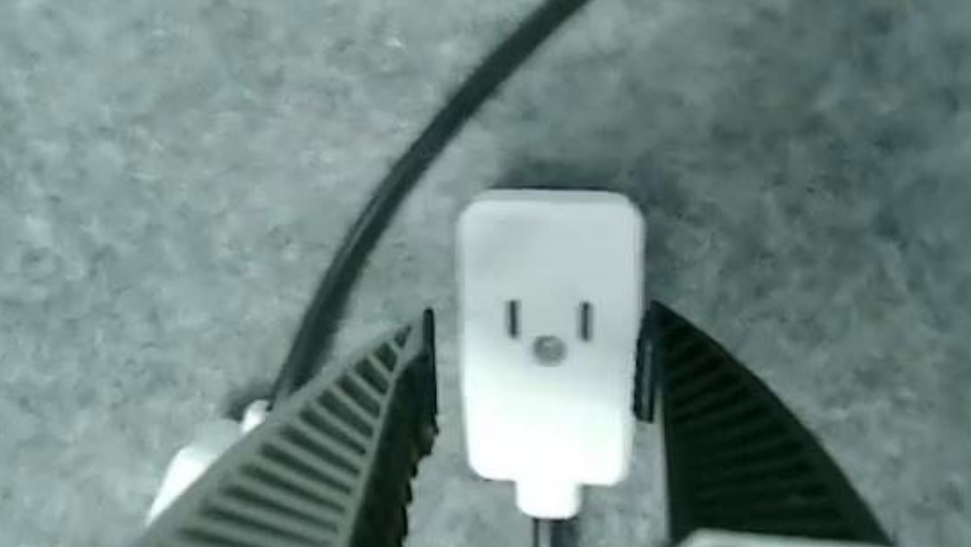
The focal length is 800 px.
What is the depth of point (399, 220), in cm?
15.3
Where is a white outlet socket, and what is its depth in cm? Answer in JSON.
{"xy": [547, 332], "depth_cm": 13.3}
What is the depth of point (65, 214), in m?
0.159
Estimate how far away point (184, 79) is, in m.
0.154
